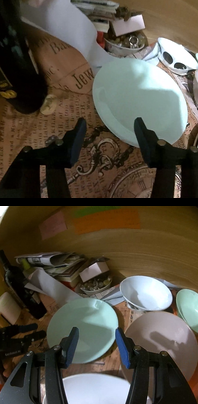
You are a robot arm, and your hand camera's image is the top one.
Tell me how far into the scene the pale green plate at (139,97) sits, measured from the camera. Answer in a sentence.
The pale green plate at (139,97) has a depth from the camera of 19.6 cm.

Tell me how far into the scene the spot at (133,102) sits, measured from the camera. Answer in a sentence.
The spot at (133,102) has a depth from the camera of 18.8 cm.

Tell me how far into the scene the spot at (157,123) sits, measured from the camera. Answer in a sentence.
The spot at (157,123) has a depth from the camera of 17.0 cm.

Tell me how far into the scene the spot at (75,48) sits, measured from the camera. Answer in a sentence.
The spot at (75,48) has a depth from the camera of 15.0 cm.

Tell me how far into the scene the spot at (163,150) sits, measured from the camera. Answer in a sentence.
The spot at (163,150) has a depth from the camera of 6.5 cm.

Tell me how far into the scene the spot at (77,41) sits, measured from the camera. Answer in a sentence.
The spot at (77,41) has a depth from the camera of 15.0 cm.

